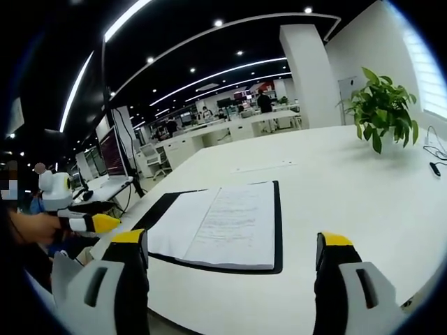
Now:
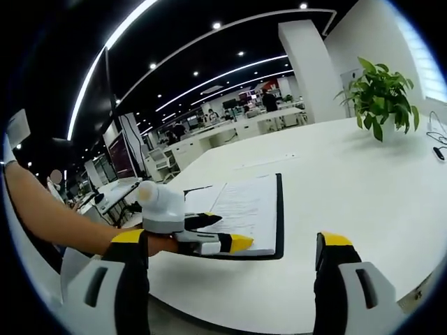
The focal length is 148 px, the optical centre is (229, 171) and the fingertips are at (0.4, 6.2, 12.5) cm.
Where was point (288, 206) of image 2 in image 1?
[285, 216]
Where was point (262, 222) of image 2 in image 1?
[260, 234]
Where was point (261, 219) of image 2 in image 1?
[259, 231]
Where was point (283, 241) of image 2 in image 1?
[281, 256]
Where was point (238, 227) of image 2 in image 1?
[235, 239]
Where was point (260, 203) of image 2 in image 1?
[257, 212]
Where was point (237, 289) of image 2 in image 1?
[234, 302]
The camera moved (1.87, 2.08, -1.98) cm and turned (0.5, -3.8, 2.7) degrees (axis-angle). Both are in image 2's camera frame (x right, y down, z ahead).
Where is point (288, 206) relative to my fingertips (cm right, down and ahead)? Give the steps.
In image 1: (285, 216)
Lens distortion: too large to triangulate
Estimated depth ≈ 32.7 cm
Right of the camera ≈ 14.0 cm
Down from the camera ≈ 8.4 cm
From the fingertips = (right, down, depth) − fingertips = (14.0, 8.4, 32.7) − (0.4, 6.2, 12.5) = (13.6, 2.2, 20.2) cm
Would the fingertips close on that exact spot? no
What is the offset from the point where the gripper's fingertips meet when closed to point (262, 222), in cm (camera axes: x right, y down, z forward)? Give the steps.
In image 1: (260, 234)
Lens distortion: too large to triangulate
Estimated depth ≈ 29.7 cm
Right of the camera ≈ 7.0 cm
Down from the camera ≈ 11.0 cm
From the fingertips = (right, down, depth) − fingertips = (7.0, 11.0, 29.7) − (0.4, 6.2, 12.5) = (6.6, 4.8, 17.2) cm
Would the fingertips close on that exact spot? no
